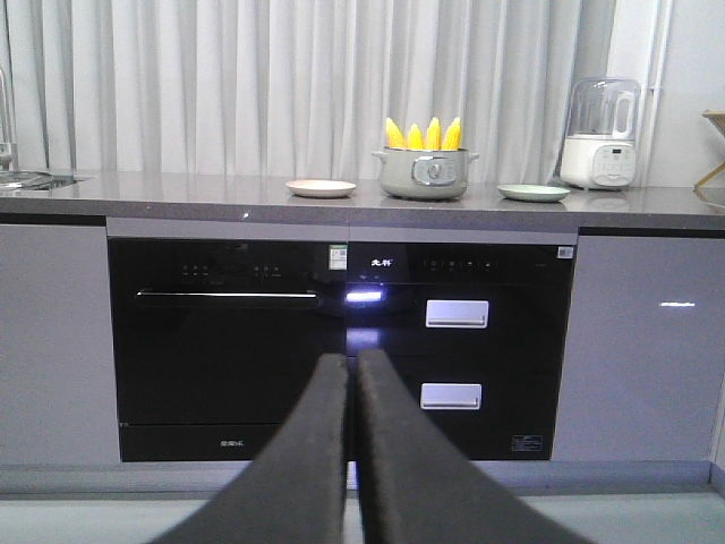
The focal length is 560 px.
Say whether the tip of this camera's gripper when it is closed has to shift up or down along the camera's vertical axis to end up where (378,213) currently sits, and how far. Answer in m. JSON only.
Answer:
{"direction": "up", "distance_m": 0.116}

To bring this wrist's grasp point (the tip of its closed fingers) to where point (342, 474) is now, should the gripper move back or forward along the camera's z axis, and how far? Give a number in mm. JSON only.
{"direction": "back", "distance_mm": 35}

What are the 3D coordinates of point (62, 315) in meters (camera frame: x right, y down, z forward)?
(-0.701, 0.164, 1.385)

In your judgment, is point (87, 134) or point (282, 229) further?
point (87, 134)

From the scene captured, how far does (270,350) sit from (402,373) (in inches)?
14.03

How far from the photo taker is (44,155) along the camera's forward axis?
1907 millimetres

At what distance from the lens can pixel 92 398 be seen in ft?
4.74

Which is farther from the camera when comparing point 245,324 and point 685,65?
point 685,65

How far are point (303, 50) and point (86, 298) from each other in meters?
1.06

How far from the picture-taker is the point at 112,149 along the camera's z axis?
6.456 ft

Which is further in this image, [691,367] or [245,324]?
[691,367]

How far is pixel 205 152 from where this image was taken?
1948mm

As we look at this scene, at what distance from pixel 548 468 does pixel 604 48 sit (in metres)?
1.40

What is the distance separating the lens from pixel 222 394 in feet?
4.82

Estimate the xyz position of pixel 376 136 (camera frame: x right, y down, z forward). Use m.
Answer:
(0.095, -0.392, 1.964)

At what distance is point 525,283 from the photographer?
1459 millimetres

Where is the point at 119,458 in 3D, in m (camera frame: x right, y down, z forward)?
(-0.606, 0.554, 1.495)

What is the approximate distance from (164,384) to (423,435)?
4.857 ft

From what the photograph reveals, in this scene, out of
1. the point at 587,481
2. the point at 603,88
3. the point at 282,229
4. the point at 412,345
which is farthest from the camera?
the point at 603,88

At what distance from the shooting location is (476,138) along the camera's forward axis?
6.549 ft

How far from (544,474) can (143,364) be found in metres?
1.14

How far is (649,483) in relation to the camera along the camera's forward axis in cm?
163.4

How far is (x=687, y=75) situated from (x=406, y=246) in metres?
1.30

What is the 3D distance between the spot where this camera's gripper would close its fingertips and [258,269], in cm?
130.2

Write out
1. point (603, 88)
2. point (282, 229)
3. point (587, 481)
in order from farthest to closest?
point (603, 88)
point (587, 481)
point (282, 229)

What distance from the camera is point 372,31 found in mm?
1886

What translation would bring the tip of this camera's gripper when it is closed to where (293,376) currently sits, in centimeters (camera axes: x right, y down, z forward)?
(-14.5, 30.6, 135.1)
